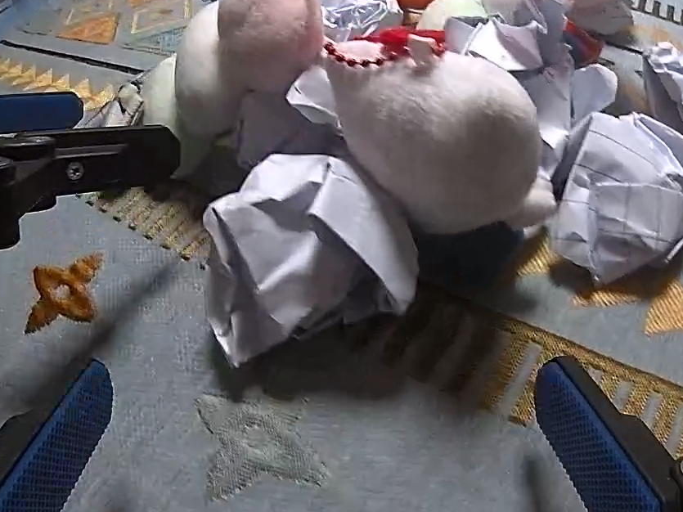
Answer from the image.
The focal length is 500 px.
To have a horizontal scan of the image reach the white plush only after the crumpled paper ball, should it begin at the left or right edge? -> left
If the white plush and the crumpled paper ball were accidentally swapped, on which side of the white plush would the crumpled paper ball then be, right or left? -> right
